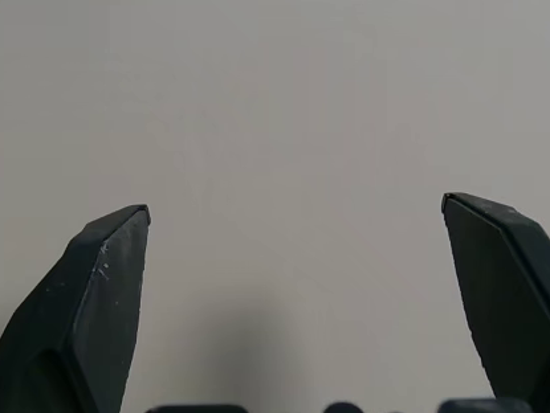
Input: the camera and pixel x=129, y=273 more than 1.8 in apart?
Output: Yes
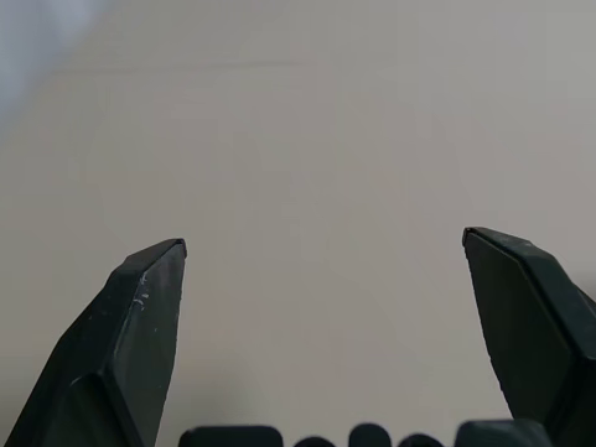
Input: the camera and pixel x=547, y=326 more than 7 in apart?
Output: No
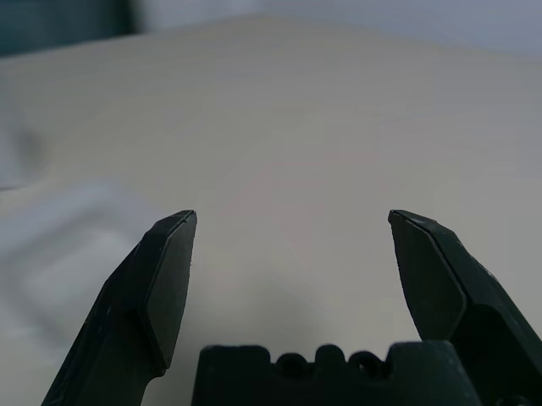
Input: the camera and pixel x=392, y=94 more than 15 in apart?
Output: Yes
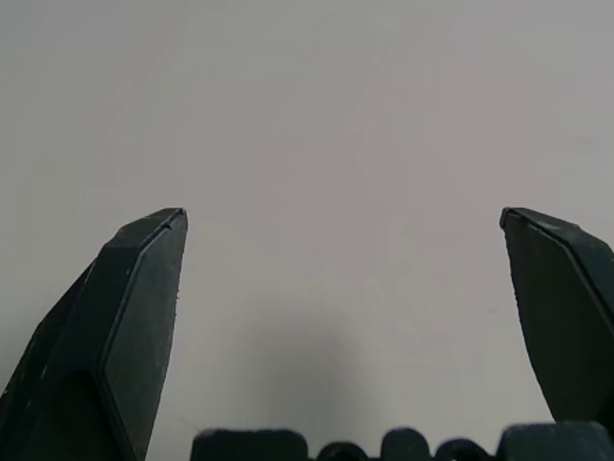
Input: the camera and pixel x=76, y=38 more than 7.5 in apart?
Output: Yes
